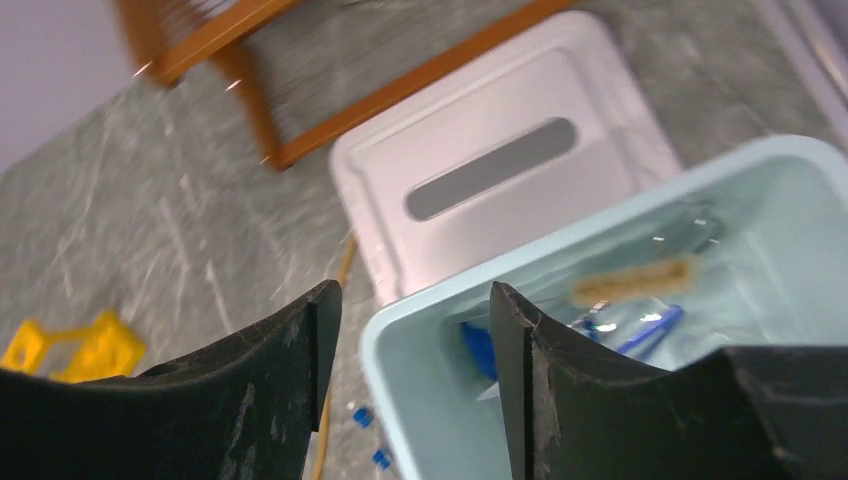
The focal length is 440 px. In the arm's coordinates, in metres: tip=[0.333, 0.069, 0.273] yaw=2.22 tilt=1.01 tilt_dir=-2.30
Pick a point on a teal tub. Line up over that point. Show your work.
Teal tub: pixel (767, 295)
Going straight down, the gripper lands at: (509, 288)
Offset right in the picture: about 0.194 m
Offset up in the picture: about -0.004 m
Picture right, in the arm's axes = (cos(yaw), sin(yaw)) = (cos(2.22), sin(2.22)) = (-0.605, 0.797)
Picture up, in the arm's axes = (-sin(yaw), cos(yaw)) = (-0.797, -0.605)
Move = offset right * picture right + offset up * picture up = 0.194 * (-0.605, 0.797) + (-0.004) * (-0.797, -0.605) = (-0.114, 0.157) m
Target = tip + move = (0.333, 0.069) + (-0.114, 0.157) = (0.219, 0.226) m
Distance to move = sqrt((-0.114)^2 + 0.157^2) = 0.194 m
Lined up to begin with (within 0.02 m)? 0.194 >= 0.02, so no
